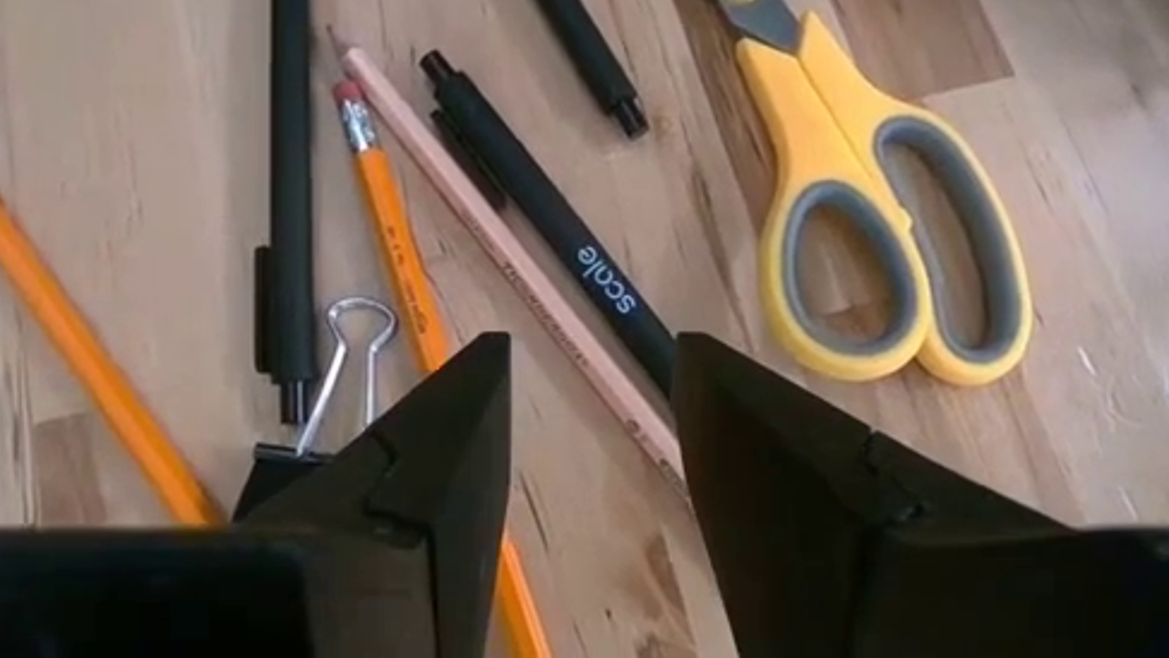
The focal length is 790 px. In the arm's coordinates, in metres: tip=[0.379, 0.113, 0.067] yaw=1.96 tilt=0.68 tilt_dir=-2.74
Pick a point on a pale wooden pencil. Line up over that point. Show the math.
Pale wooden pencil: pixel (608, 380)
Where the gripper would land: (578, 412)
Error right in the picture: about 0.007 m
Error up in the picture: about 0.007 m
Picture right, in the arm's axes = (cos(yaw), sin(yaw)) = (cos(1.96), sin(1.96)) = (-0.379, 0.925)
Picture up, in the arm's axes = (-sin(yaw), cos(yaw)) = (-0.925, -0.379)
Move = error right * picture right + error up * picture up = 0.007 * (-0.379, 0.925) + 0.007 * (-0.925, -0.379) = (-0.009, 0.004) m
New position = tip + move = (0.379, 0.113) + (-0.009, 0.004) = (0.370, 0.117) m
Distance to move = sqrt((-0.009)^2 + 0.004^2) = 0.010 m
Lined up before the move (within 0.02 m)? 0.010 < 0.02, so yes
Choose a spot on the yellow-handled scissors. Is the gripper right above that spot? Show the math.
Yellow-handled scissors: pixel (838, 126)
Where the gripper would land: (578, 412)
Error right in the picture: about 0.065 m
Error up in the picture: about 0.069 m
Picture right, in the arm's axes = (cos(yaw), sin(yaw)) = (cos(1.96), sin(1.96)) = (-0.379, 0.925)
Picture up, in the arm's axes = (-sin(yaw), cos(yaw)) = (-0.925, -0.379)
Move = error right * picture right + error up * picture up = 0.065 * (-0.379, 0.925) + 0.069 * (-0.925, -0.379) = (-0.088, 0.034) m
New position = tip + move = (0.379, 0.113) + (-0.088, 0.034) = (0.291, 0.147) m
Distance to move = sqrt((-0.088)^2 + 0.034^2) = 0.094 m
Lined up (within 0.02 m)? 0.094 >= 0.02, so no
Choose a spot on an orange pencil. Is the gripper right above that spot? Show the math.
Orange pencil: pixel (1, 236)
Where the gripper would land: (578, 412)
Error right in the picture: about -0.131 m
Error up in the picture: about 0.037 m
Picture right, in the arm's axes = (cos(yaw), sin(yaw)) = (cos(1.96), sin(1.96)) = (-0.379, 0.925)
Picture up, in the arm's axes = (-sin(yaw), cos(yaw)) = (-0.925, -0.379)
Move = error right * picture right + error up * picture up = -0.131 * (-0.379, 0.925) + 0.037 * (-0.925, -0.379) = (0.015, -0.135) m
New position = tip + move = (0.379, 0.113) + (0.015, -0.135) = (0.394, -0.022) m
Distance to move = sqrt(0.015^2 + (-0.135)^2) = 0.136 m
Lined up (within 0.02 m)? 0.136 >= 0.02, so no
